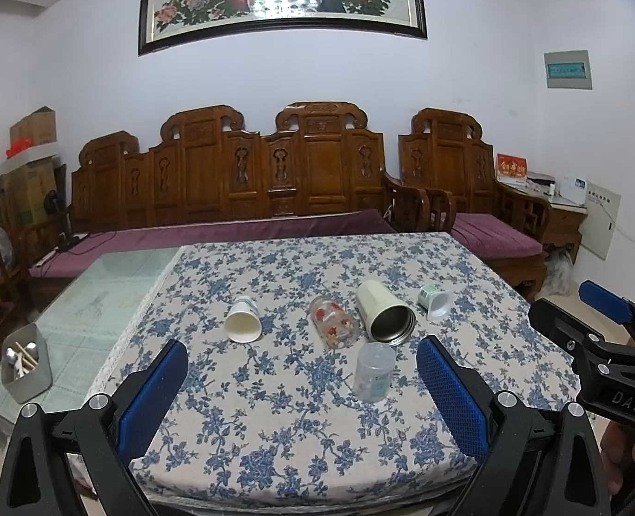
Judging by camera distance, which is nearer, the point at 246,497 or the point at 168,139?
the point at 246,497

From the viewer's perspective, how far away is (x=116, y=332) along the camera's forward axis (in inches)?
20.44

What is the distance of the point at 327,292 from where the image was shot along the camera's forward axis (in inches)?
26.76

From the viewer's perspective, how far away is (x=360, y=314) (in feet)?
1.96

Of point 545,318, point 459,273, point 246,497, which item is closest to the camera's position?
point 545,318

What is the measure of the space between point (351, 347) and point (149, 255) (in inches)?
30.83

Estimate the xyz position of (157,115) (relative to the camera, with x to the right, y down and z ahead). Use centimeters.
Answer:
(-97.7, -89.0, 140.3)

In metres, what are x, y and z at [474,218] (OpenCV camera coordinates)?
(0.928, -0.234, 1.497)

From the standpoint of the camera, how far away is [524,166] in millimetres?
1565

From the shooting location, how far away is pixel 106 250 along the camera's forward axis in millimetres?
1210

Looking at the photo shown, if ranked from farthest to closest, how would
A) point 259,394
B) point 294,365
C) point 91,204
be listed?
point 91,204, point 294,365, point 259,394

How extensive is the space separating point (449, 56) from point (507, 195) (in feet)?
3.18

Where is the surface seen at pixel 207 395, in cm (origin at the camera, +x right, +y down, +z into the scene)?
(-17.4, 22.1, 39.5)

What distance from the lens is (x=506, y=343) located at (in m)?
0.48

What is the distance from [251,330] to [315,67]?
1526 mm

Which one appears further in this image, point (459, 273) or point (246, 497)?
point (459, 273)

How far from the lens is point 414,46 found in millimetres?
1352

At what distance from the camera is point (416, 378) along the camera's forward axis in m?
0.43

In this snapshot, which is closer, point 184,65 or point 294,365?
point 294,365

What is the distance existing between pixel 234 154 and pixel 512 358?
5.175 ft

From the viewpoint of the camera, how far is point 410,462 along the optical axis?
0.29 m

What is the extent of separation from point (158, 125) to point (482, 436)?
191.9 centimetres

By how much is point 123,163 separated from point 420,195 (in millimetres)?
1717
